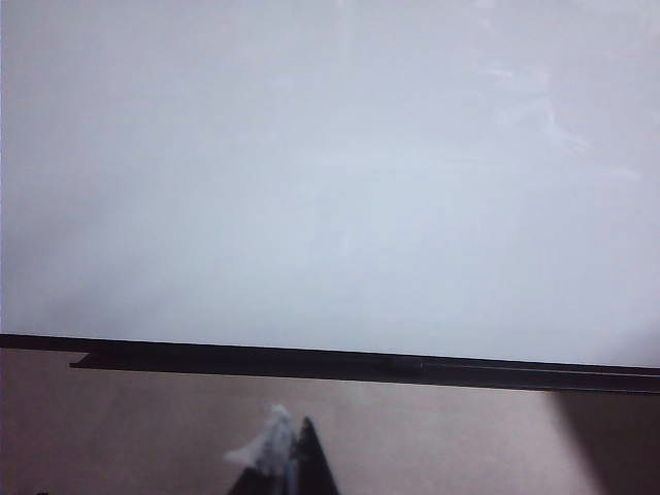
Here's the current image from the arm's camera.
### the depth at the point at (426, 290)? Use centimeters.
42.5 centimeters

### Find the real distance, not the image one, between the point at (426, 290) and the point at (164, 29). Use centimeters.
29.1 centimeters

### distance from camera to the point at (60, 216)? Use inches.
14.4 inches

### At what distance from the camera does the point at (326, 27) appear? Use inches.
12.4 inches

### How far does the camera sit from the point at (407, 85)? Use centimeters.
33.8 centimeters

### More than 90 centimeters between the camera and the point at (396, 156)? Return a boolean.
false

